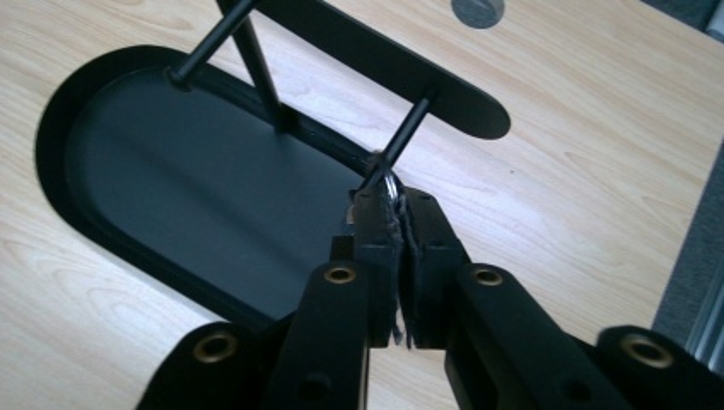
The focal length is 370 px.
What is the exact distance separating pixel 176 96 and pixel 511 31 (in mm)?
299

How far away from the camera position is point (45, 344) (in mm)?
273

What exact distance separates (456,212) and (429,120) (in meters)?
0.08

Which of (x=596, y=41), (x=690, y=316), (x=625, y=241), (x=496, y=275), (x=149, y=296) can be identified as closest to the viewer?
(x=496, y=275)

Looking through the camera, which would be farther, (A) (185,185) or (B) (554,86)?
(B) (554,86)

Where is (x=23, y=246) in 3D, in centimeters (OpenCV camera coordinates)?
(-25.9, 3.1, 28.3)

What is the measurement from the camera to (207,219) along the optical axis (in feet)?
0.95

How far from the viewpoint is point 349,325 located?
61mm

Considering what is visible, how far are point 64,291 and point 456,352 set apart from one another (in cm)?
32.0

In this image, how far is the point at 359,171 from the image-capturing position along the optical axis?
300mm

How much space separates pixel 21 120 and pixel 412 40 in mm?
332

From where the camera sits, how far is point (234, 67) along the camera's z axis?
1.037 ft

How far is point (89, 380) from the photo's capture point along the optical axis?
0.27 metres

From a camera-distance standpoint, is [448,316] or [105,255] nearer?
[448,316]

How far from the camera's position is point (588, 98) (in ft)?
1.08

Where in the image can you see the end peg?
[402, 135]

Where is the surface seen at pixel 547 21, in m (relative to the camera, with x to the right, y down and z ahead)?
(0.172, -0.170, 0.339)

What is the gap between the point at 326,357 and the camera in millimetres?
54
